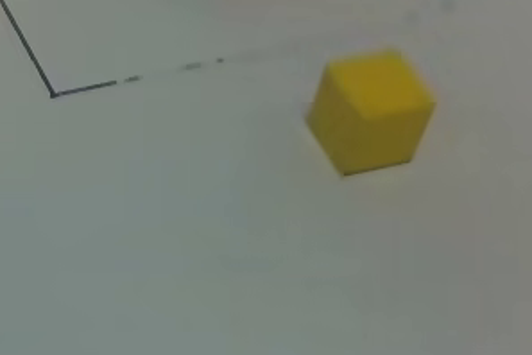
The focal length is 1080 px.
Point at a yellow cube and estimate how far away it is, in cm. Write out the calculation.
Pixel: (371, 110)
Edge pixels: (309, 125), (432, 98)
Span in pixels = sqrt((432 - 309)**2 + (125 - 98)**2) = 126 px
Real span ~ 6.0 cm
Depth = focal length * real span / span in pixels = 1080 * 6.0 / 126 = 51.4 cm
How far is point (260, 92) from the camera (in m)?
0.555
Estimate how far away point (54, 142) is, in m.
0.522
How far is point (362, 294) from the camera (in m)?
0.483
